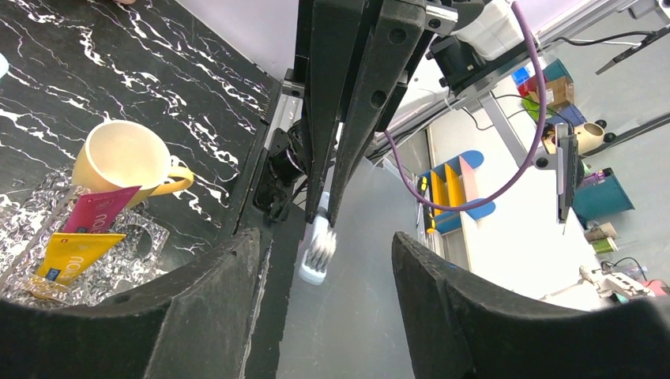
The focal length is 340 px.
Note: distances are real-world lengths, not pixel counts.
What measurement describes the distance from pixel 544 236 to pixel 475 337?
262.2 centimetres

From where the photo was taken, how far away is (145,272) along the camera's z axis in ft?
1.113

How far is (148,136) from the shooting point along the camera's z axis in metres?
0.373

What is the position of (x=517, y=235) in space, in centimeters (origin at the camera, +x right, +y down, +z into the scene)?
(132.8, 30.1, 238.3)

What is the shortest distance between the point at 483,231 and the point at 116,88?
2.620 m

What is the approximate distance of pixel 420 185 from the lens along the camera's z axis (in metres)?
1.069

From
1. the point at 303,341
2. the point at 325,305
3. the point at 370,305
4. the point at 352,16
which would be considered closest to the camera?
the point at 352,16

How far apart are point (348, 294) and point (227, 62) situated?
1.698 ft

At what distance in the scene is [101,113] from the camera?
0.456 m

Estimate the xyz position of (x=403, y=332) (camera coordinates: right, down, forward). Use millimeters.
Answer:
(157, 296, 719)

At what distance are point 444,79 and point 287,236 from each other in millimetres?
358

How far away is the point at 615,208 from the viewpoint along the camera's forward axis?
2223 millimetres

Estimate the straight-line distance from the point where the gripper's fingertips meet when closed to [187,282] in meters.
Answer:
0.073

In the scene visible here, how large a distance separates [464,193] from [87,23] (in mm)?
2657

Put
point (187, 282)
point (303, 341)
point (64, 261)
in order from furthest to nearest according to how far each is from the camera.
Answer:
point (303, 341) → point (64, 261) → point (187, 282)

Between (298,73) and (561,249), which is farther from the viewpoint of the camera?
(561,249)

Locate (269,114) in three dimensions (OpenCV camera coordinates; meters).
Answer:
(-0.123, -0.163, 0.714)

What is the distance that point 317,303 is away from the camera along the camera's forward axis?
1.923ft

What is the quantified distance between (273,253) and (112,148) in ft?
0.964

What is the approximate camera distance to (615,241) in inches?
85.43

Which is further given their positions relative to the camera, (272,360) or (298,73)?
(272,360)

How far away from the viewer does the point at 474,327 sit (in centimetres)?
6.1

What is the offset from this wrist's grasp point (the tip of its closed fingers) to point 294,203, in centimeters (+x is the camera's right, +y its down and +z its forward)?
(-6.3, 0.2, 50.3)

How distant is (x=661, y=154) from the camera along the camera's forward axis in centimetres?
223.4

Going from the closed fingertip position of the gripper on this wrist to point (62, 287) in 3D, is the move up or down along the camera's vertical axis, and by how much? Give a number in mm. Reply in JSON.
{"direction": "down", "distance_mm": 62}

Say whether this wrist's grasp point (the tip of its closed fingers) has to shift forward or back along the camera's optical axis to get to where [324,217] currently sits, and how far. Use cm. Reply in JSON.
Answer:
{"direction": "forward", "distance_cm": 5.5}

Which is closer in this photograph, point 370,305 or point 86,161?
point 86,161
